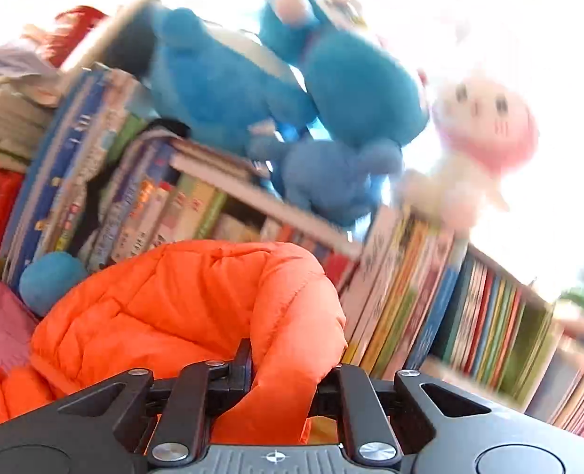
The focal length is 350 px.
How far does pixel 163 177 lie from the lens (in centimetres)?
32.6

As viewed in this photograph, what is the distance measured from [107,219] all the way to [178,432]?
1.045 feet

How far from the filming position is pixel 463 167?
310 mm

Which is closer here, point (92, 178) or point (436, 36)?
point (92, 178)

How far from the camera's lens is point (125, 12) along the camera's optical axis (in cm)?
30.2

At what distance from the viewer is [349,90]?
0.308 m

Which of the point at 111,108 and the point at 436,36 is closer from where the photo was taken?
the point at 111,108

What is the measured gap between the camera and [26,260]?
0.309 m

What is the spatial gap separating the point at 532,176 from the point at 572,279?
7.44 inches

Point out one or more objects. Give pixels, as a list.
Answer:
- hood [183, 289]

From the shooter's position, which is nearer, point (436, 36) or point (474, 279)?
point (474, 279)

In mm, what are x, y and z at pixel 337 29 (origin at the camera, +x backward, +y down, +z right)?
(-294, -200, 45)

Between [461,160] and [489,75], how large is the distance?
5.10 inches

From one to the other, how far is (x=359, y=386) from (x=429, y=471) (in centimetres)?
3.6

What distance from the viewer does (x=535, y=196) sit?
41.9cm

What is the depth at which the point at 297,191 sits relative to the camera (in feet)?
1.052

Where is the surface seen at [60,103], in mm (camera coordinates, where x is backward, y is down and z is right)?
(-307, -153, -250)

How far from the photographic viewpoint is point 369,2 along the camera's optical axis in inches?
17.00
